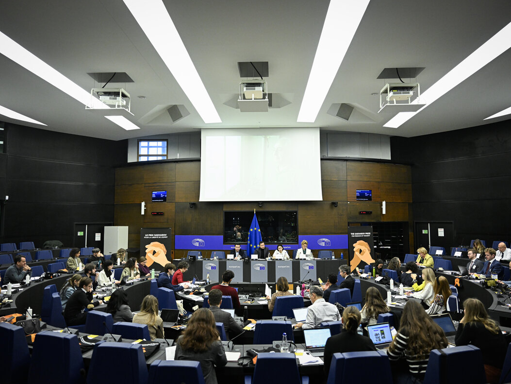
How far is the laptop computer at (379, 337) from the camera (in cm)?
368.3
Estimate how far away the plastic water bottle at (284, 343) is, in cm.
341.2
